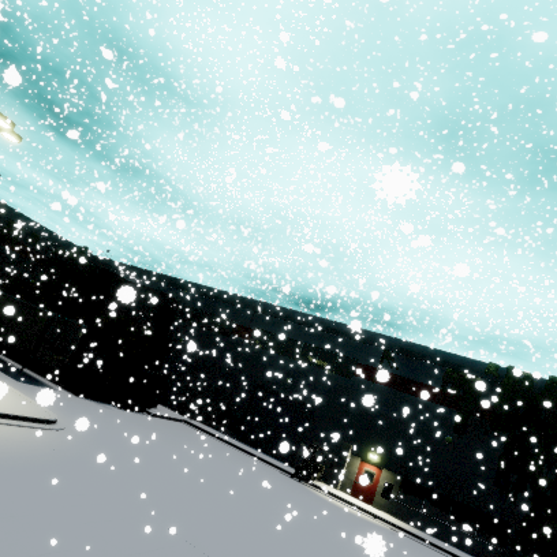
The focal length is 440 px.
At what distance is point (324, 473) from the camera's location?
29648 millimetres

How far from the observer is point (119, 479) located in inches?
541

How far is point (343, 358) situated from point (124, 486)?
21319 mm

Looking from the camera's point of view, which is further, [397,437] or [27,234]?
[27,234]

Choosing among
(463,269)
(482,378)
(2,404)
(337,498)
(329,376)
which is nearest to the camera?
(463,269)

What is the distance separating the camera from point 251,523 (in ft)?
49.2

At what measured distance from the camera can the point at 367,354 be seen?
31499mm

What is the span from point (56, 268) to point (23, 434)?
20.3 m

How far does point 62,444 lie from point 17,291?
893 inches

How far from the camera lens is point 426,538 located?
2433cm

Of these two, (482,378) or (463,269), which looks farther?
(482,378)

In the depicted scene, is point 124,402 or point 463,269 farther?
point 124,402

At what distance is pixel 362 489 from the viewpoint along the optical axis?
28448 millimetres

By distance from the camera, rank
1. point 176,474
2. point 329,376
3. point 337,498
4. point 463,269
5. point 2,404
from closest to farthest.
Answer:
point 463,269 < point 2,404 < point 176,474 < point 337,498 < point 329,376

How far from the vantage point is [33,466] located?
1185cm

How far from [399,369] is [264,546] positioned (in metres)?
19.4

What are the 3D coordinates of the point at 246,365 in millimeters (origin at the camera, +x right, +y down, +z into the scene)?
(-2683, 7106, 35013)

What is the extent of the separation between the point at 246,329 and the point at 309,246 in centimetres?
3230

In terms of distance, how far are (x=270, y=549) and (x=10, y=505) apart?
25.3 ft

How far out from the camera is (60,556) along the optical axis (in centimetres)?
801

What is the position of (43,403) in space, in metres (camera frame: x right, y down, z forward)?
(-2.35, 1.26, 4.20)

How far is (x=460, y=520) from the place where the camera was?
85.2ft

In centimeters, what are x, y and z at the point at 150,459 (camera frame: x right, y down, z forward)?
(-540, 765, 1792)
